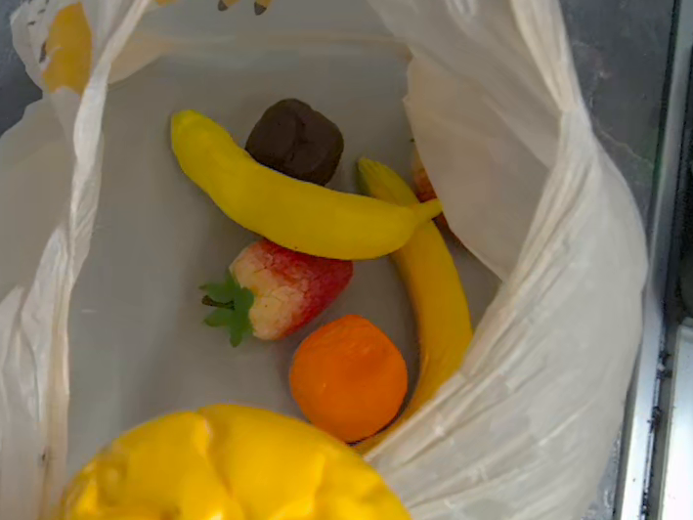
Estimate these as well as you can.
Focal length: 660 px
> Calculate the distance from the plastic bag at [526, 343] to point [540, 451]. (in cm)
2.2 cm
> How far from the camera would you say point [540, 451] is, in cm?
14.9 cm
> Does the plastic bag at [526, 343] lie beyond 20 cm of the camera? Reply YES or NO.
NO
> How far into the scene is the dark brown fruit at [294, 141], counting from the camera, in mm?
378 mm
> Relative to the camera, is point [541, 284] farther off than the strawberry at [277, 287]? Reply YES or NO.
NO
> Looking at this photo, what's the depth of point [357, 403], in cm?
33.1 cm
